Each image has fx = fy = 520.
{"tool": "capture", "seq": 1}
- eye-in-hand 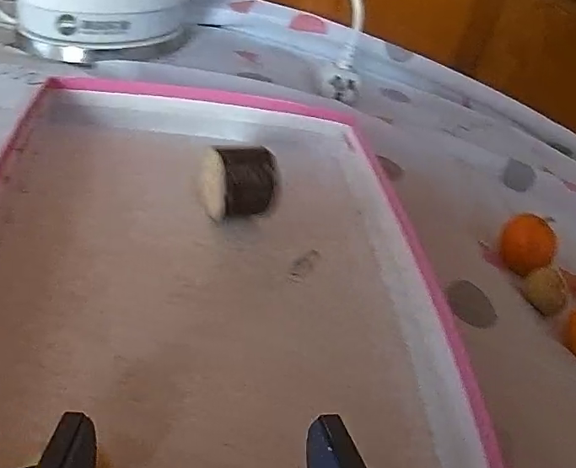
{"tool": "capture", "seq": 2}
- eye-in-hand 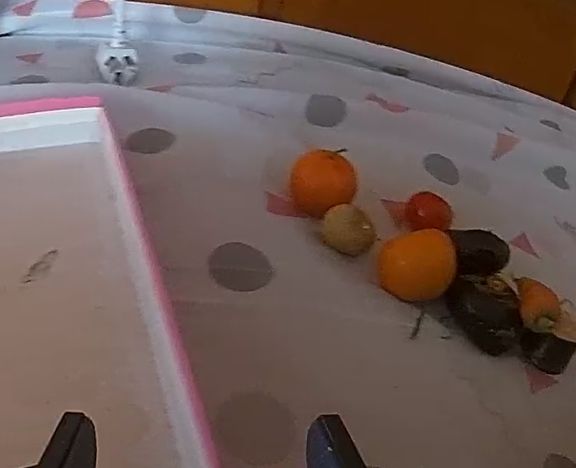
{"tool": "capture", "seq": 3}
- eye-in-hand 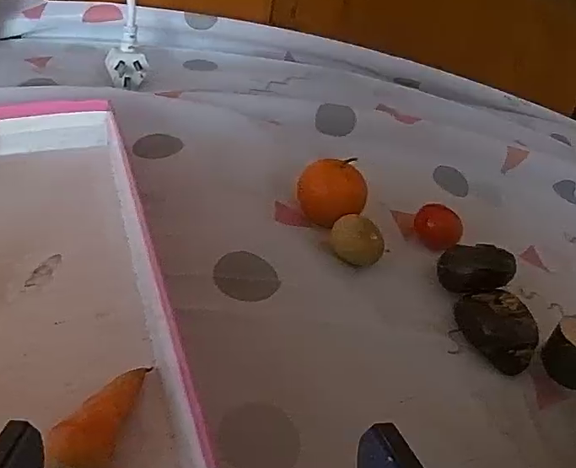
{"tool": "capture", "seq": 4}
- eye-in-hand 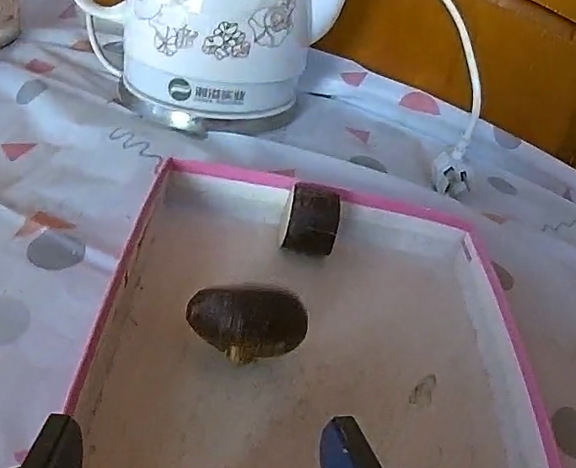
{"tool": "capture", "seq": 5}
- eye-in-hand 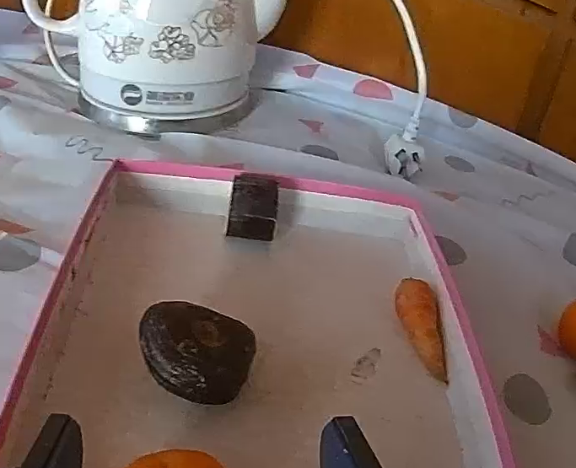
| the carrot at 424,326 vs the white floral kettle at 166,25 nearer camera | the carrot |
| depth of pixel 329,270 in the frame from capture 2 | 25.4 centimetres |
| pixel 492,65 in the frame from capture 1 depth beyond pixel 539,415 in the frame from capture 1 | 28.1 centimetres |
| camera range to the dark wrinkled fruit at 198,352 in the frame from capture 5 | 18.6 centimetres |
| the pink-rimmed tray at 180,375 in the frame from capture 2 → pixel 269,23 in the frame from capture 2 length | 39.4 centimetres |
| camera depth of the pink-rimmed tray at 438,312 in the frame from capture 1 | 19.9 centimetres |
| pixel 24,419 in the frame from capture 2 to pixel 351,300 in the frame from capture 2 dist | 15.2 centimetres |
